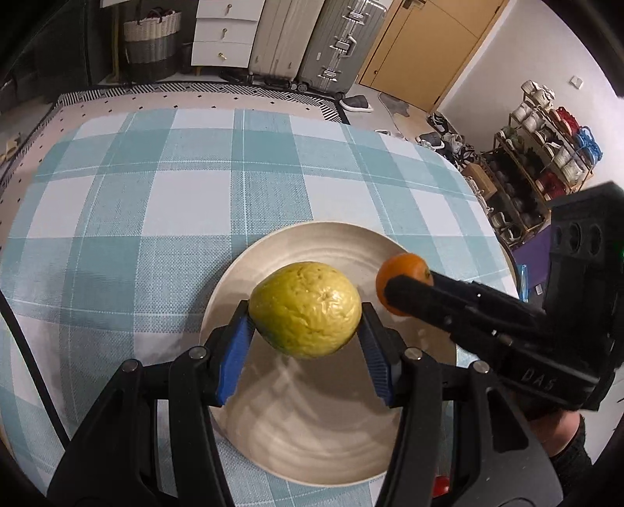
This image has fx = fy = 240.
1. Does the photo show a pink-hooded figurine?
no
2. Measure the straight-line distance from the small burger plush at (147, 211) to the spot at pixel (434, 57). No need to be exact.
no small burger plush visible
3. Locate a cream plate and estimate the distance from the camera (m).
(335, 250), 0.19 m
4. Which is more close to camera, the spot at pixel (442, 244) or the spot at pixel (443, 126)?
the spot at pixel (442, 244)
5. Point to a bumpy yellow fruit, then give the depth in m.
(305, 310), 0.09 m
